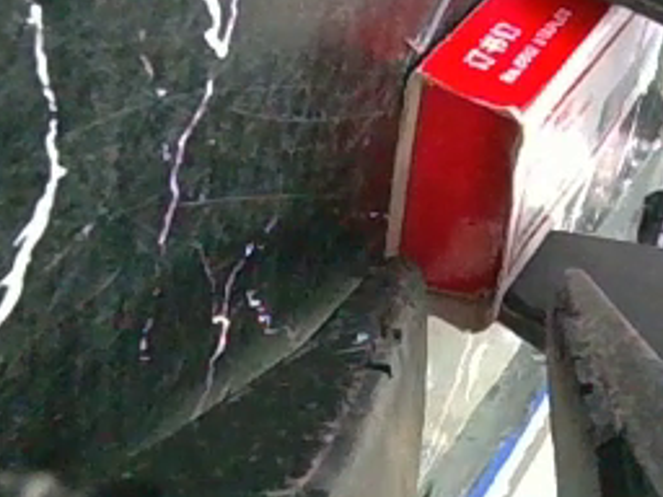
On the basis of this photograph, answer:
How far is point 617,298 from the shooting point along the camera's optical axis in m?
0.162

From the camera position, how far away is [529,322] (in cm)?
15.7

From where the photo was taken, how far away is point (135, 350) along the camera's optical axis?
0.100 m

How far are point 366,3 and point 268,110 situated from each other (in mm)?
17

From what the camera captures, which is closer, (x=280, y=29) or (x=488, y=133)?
(x=280, y=29)

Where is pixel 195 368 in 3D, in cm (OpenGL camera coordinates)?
(-1.3, -1.1, -11.3)

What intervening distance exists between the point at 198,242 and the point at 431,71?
0.139 ft

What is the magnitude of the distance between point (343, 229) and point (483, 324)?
0.035 metres

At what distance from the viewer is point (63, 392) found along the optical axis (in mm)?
93

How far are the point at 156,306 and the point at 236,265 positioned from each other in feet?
0.042

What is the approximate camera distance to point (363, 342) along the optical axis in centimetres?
11.3

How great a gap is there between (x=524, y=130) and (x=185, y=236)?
49 millimetres

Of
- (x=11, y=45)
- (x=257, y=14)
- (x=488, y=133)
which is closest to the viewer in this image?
(x=11, y=45)

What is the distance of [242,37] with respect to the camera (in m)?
0.092

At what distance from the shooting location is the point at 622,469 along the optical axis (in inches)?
3.20

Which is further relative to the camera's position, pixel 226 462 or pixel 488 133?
pixel 488 133

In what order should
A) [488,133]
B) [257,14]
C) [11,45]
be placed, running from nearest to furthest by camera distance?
[11,45], [257,14], [488,133]

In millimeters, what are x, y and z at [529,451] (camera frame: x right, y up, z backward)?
(68, -68, -379)

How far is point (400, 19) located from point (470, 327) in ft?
0.179

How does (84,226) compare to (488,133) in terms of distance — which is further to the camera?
(488,133)

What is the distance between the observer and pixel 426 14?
12.5 cm

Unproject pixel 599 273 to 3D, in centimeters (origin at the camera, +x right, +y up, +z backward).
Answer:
(4.1, -0.4, -16.6)

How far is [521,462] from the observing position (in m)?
0.371
